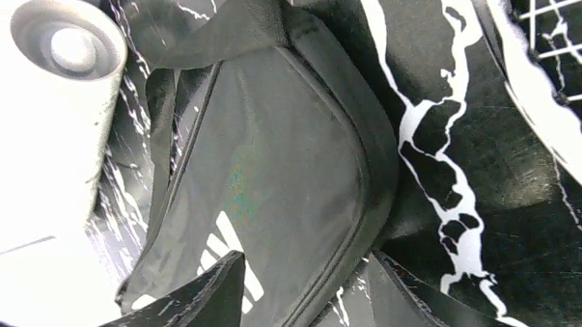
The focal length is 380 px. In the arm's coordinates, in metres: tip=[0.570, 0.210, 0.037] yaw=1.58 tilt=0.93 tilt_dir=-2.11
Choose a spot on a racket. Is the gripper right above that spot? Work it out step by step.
Racket: pixel (550, 32)
Spot straight below the gripper: (332, 252)
Gap right in the image ≈ 0.063 m
Gap up in the image ≈ 0.081 m
Image right, in the arm's axes = (cos(yaw), sin(yaw)) = (cos(1.58), sin(1.58)) = (-0.009, 1.000)
Image up, in the arm's axes = (-sin(yaw), cos(yaw)) = (-1.000, -0.009)
Move = gap right × image right + gap up × image up = 0.063 × (-0.009, 1.000) + 0.081 × (-1.000, -0.009) = (-0.082, 0.062) m
Goal = tip + move = (0.570, 0.210) + (-0.082, 0.062) = (0.488, 0.272) m
Length of the move = √((-0.082)² + 0.062²) = 0.103 m
Lined up (within 0.02 m)? 0.103 ≥ 0.02, so no
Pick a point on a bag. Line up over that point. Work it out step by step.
Bag: pixel (284, 180)
Spot straight below the gripper: (332, 252)
Gap right in the image ≈ -0.035 m
Gap up in the image ≈ 0.021 m
Image right, in the arm's axes = (cos(yaw), sin(yaw)) = (cos(1.58), sin(1.58)) = (-0.009, 1.000)
Image up, in the arm's axes = (-sin(yaw), cos(yaw)) = (-1.000, -0.009)
Move = gap right × image right + gap up × image up = -0.035 × (-0.009, 1.000) + 0.021 × (-1.000, -0.009) = (-0.021, -0.035) m
Goal = tip + move = (0.570, 0.210) + (-0.021, -0.035) = (0.549, 0.175) m
Length of the move = √((-0.021)² + (-0.035)²) = 0.041 m
Already lined up (within 0.02 m)? 0.041 ≥ 0.02, so no
